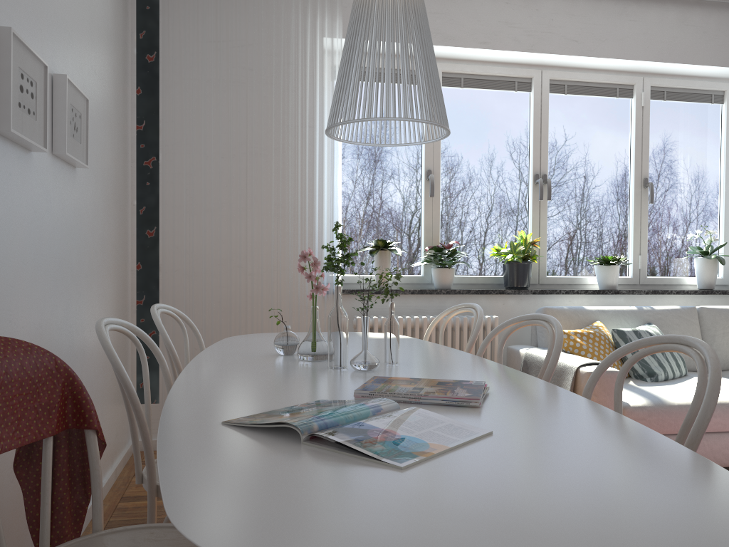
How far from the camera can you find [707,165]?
4.56 metres

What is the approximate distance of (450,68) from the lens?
13.6 ft

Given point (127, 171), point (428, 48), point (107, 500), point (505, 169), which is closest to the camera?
point (428, 48)

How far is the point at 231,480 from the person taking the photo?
84 centimetres

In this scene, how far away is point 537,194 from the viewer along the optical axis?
4.29 metres

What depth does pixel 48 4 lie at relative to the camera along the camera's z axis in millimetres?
2107

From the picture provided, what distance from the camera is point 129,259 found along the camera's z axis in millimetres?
3557

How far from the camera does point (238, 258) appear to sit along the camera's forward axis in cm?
367

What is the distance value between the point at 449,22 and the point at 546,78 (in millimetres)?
821

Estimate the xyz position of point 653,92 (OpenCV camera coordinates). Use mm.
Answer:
(2037, -1352, 4455)

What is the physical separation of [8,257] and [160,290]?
1890 millimetres

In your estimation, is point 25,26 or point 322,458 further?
point 25,26

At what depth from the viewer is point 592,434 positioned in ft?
3.58

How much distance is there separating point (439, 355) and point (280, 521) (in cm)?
143

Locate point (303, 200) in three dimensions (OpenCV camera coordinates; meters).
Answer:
(-0.36, -0.49, 3.71)

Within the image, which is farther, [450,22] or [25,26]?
[450,22]

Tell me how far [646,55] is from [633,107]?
0.37 metres

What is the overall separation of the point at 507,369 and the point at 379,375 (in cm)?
39

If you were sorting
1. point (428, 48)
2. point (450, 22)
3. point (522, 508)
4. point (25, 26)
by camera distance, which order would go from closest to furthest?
point (522, 508)
point (428, 48)
point (25, 26)
point (450, 22)

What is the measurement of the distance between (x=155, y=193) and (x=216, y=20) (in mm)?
1049

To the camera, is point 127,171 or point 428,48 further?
point 127,171

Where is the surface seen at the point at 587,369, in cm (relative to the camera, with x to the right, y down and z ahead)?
(105, 40, 296)

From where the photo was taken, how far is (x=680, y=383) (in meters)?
3.33
